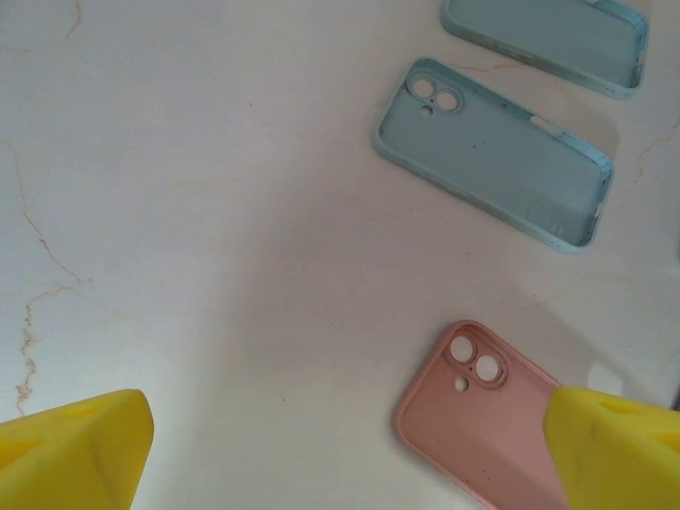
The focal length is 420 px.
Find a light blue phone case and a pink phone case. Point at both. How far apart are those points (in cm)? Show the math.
Light blue phone case: pixel (449, 130), depth ≈ 26.5 cm
Pink phone case: pixel (475, 427), depth ≈ 21.8 cm
Difference across the image ≈ 17.0 cm
Depth difference = 26.5 - 21.8 = 4.7 cm
Straight-line distance = √(difference across the image² + depth difference²) = √(17.0² + 4.7²) = 17.6 cm
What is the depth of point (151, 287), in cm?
21.5
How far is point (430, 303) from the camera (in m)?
0.235
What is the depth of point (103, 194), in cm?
22.3
